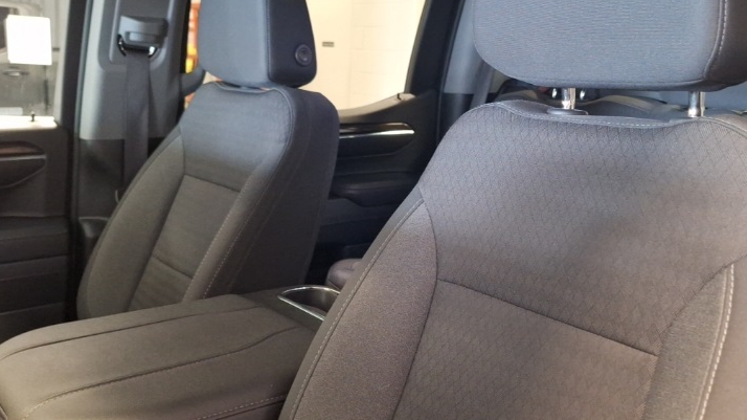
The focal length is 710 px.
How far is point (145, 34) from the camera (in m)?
1.41
